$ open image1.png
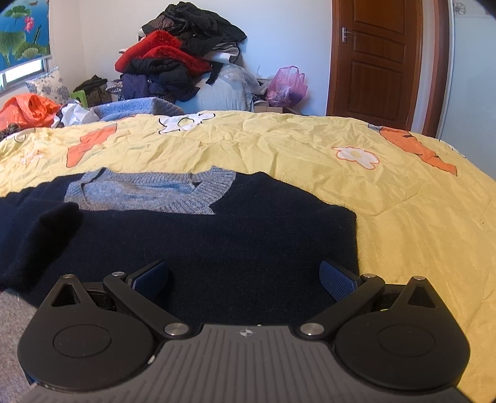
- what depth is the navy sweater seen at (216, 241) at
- roughly 0.153 metres
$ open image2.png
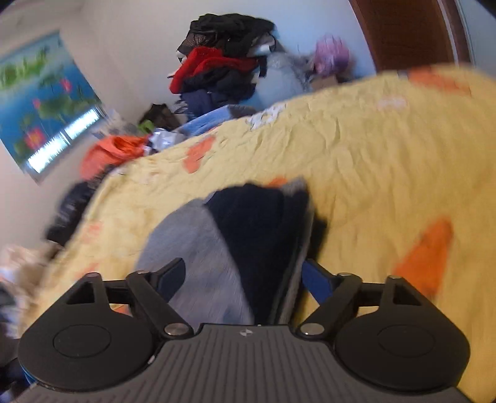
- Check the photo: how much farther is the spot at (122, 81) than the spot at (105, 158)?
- roughly 1.382 metres
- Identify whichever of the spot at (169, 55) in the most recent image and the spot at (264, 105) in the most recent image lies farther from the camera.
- the spot at (169, 55) in the most recent image
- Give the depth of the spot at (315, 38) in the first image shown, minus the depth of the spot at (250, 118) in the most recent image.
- 0.939 metres
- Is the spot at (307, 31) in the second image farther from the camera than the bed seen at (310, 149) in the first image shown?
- yes
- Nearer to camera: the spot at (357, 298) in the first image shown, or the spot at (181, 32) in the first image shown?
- the spot at (357, 298) in the first image shown
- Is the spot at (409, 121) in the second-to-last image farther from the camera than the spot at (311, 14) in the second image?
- yes
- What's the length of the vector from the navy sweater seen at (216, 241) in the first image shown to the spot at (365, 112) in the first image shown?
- roughly 2.100 metres
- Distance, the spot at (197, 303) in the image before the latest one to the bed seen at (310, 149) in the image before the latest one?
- roughly 0.232 metres
